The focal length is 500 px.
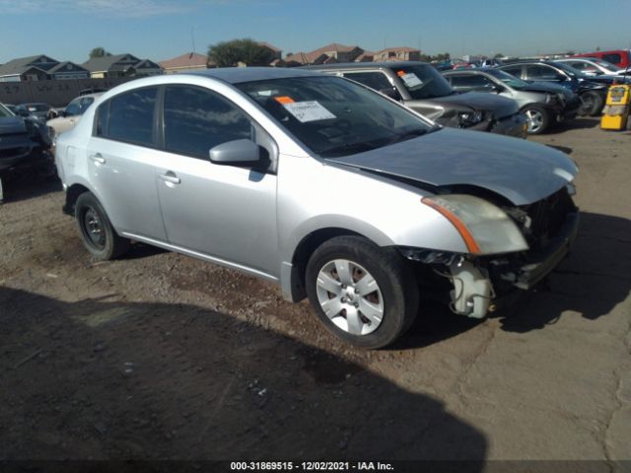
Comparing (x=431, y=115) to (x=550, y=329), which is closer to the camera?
(x=550, y=329)

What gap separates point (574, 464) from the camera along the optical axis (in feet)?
7.40

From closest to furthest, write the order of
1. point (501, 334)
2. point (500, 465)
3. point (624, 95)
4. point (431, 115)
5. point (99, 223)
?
point (500, 465)
point (501, 334)
point (99, 223)
point (431, 115)
point (624, 95)

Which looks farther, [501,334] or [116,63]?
[116,63]

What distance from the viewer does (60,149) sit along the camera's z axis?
16.6ft

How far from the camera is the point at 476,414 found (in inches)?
103

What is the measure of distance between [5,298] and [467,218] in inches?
159

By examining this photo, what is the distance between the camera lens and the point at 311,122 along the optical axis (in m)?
3.52

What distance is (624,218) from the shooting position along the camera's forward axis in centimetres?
528

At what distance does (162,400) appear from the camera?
2906mm

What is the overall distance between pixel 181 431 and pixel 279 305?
1.42 metres

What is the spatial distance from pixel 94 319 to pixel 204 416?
166 cm

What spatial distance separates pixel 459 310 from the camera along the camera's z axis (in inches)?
114

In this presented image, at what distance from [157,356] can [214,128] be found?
167cm

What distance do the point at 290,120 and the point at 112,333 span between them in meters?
2.03

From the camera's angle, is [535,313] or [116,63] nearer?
[535,313]

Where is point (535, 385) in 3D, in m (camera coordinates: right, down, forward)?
(1.24, 0.84, 2.79)

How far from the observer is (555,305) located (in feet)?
11.8

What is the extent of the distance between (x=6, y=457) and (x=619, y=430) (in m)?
3.08

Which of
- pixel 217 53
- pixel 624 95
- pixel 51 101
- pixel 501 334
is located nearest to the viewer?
pixel 501 334

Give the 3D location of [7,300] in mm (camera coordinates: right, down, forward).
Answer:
(-2724, 562, 4398)

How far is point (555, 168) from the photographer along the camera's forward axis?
10.8 ft

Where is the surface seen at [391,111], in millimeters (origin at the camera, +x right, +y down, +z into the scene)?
(656, -1071, 4273)
